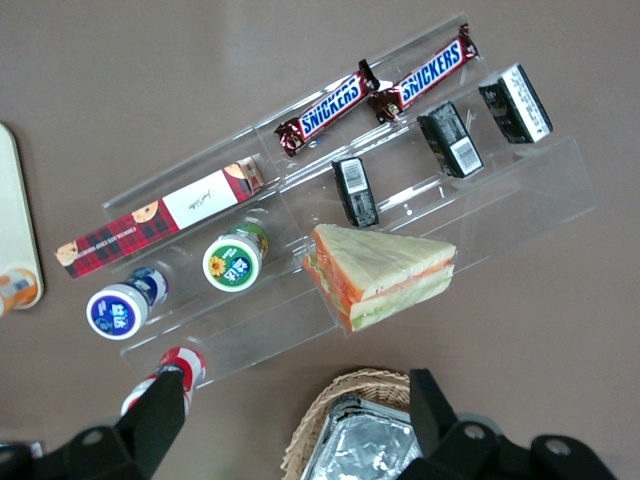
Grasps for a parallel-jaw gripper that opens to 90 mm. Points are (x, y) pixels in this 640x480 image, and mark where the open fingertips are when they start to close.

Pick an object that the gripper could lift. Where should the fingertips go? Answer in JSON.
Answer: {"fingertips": [[364, 57], [374, 131]]}

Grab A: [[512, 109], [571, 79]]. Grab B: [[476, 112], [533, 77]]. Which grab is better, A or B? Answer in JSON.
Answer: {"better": "B", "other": "finger_hits_object"}

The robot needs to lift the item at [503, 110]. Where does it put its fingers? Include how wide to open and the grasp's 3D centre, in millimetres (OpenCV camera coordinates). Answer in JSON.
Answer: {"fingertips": [[492, 67], [523, 147]], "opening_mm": 88, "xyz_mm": [189, -136, 392]}

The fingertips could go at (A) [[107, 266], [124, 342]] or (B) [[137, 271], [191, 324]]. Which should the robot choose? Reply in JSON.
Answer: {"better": "A", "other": "slips"}

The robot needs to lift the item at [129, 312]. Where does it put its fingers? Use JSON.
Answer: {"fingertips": [[102, 277], [152, 330]]}

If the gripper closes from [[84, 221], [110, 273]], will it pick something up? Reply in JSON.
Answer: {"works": false, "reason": "off_balance"}

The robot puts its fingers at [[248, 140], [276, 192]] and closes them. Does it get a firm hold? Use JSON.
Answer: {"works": false, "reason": "slips"}

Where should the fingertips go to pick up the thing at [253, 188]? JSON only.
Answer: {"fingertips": [[135, 202], [196, 241]]}

